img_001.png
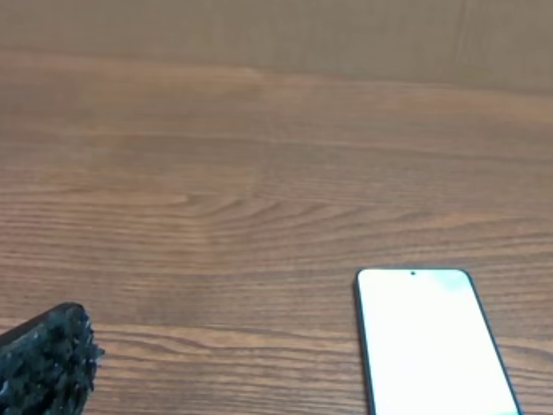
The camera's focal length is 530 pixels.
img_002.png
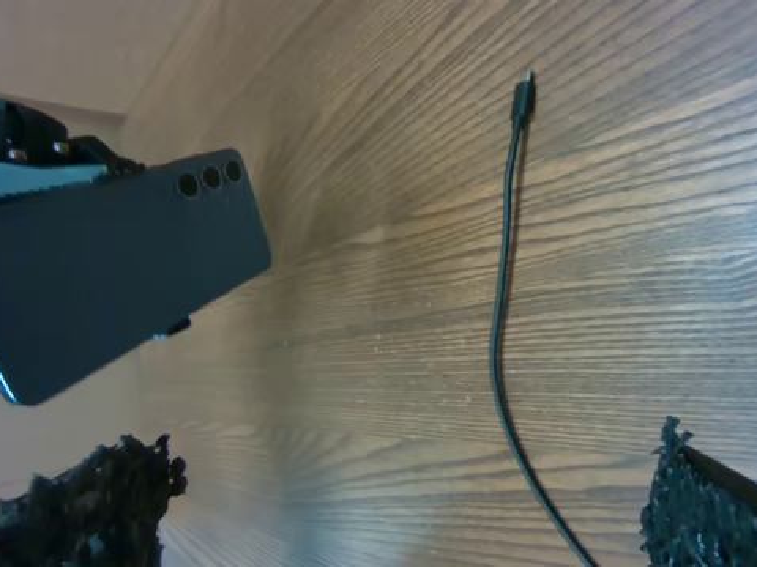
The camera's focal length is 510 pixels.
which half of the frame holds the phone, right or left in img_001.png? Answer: right
